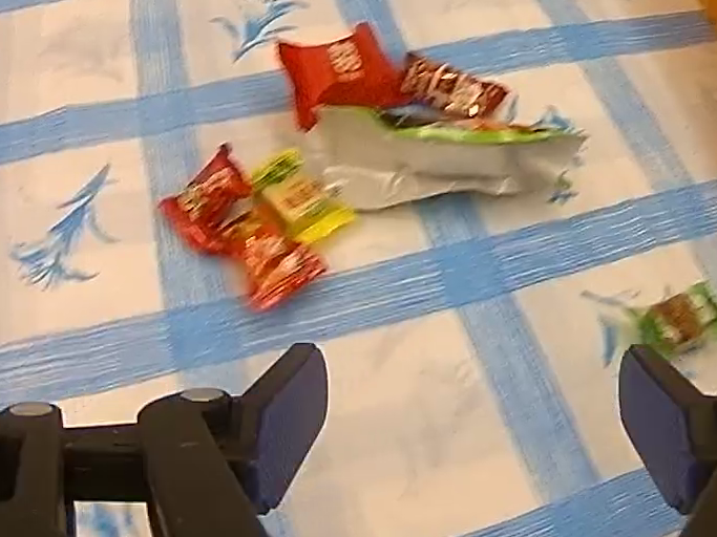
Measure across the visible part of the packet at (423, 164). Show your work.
True span ≈ 11.6 cm
Endpoints: (302, 153), (559, 177)
Apparent span = √((559 - 302)² + (177 - 153)²) = 258 px
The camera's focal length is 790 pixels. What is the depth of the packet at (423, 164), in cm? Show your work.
Distance = focal length × true span / apparent span = 790 × 11.6 / 258 = 35.5 cm
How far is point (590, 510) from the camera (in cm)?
27.0
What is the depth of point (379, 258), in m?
0.326
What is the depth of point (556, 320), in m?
0.319
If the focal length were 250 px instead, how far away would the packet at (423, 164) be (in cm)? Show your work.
Distance = focal length × true span / apparent span = 250 × 11.6 / 258 = 11.2 cm
